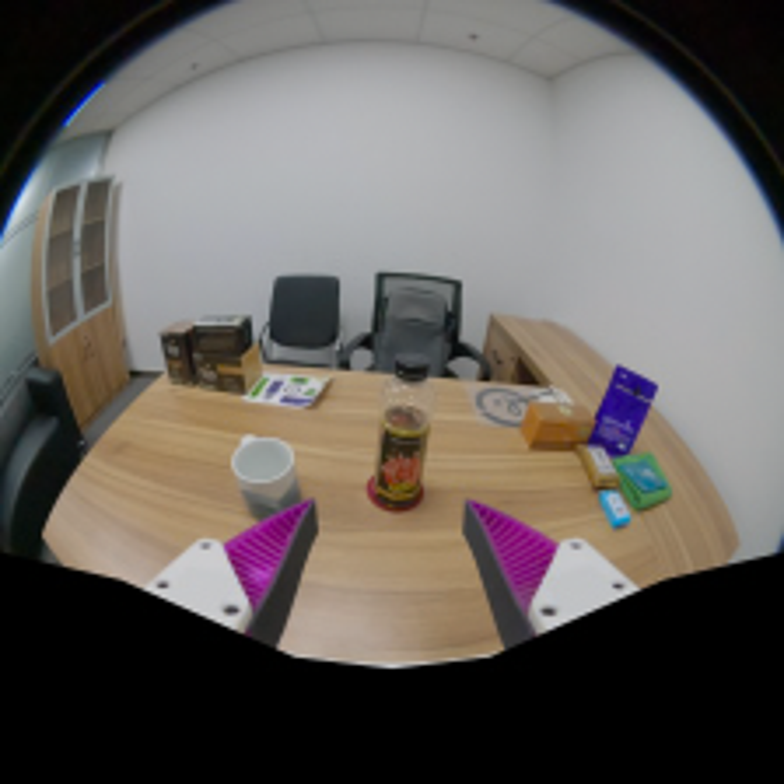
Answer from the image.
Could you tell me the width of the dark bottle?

5.2 cm.

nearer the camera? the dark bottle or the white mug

The dark bottle.

